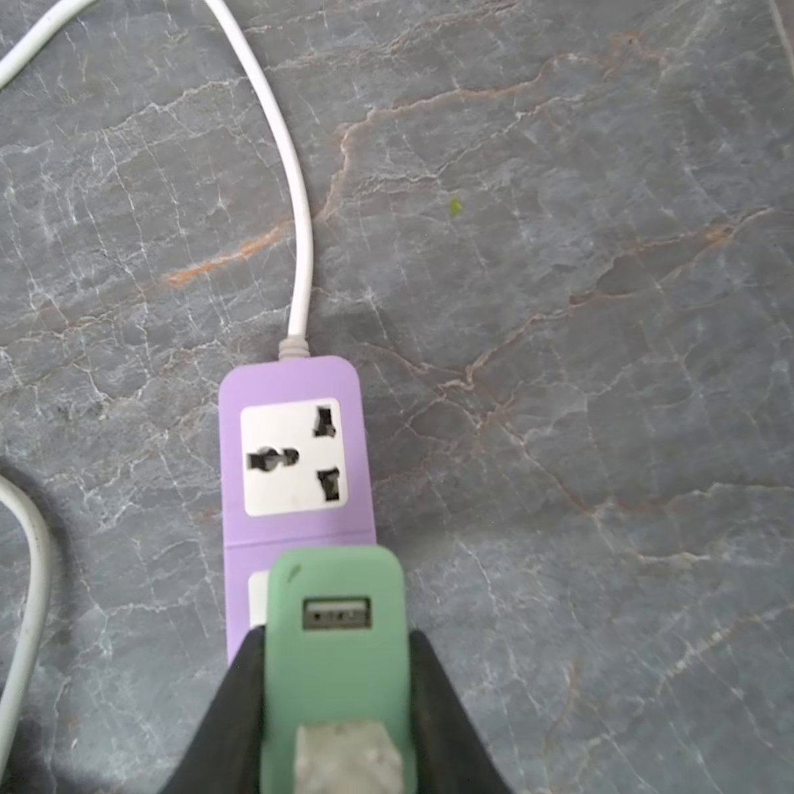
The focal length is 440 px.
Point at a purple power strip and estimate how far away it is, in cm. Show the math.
Location: (259, 538)
Edge pixels: (222, 511), (371, 504)
Size in the image = √((371 − 222)² + (511 − 504)²) = 149 px
True size ≈ 4.8 cm
Depth = focal length × true size / size in the image = 440 × 4.8 / 149 = 14.2 cm
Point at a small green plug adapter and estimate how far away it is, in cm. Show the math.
Location: (339, 668)
Edge pixels: (264, 669), (409, 669)
Size in the image = 409 − 264 = 145 px
True size ≈ 2.5 cm
Depth = focal length × true size / size in the image = 440 × 2.5 / 145 = 7.6 cm
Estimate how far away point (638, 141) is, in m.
0.20
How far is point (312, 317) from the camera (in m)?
0.19
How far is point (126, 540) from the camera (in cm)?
17.3
